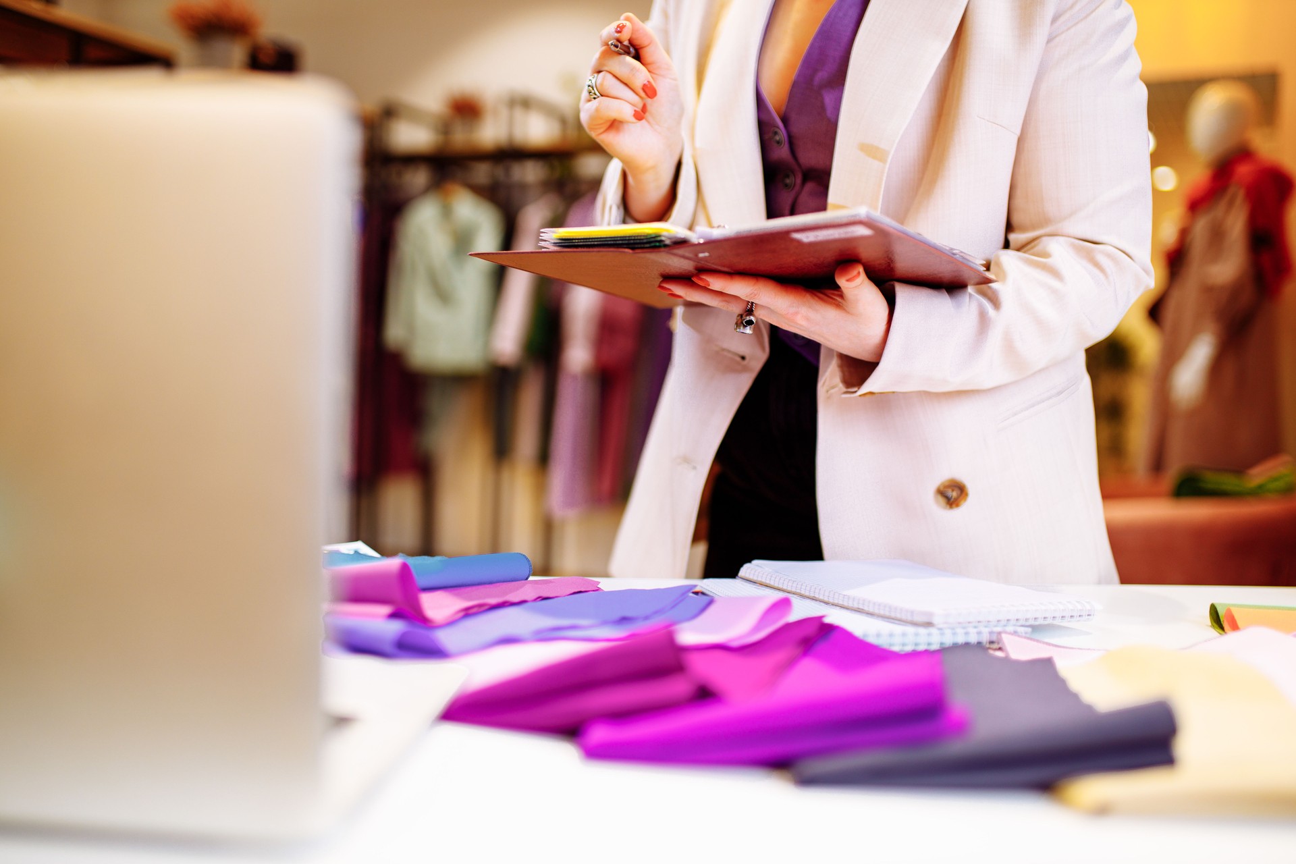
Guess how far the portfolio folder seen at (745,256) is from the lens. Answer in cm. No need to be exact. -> 88
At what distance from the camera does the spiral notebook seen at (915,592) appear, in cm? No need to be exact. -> 85
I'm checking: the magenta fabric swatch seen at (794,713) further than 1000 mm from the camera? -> No
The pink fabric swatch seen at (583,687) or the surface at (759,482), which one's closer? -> pink fabric swatch seen at (583,687)
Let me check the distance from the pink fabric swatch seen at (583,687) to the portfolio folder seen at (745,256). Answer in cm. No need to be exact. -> 37
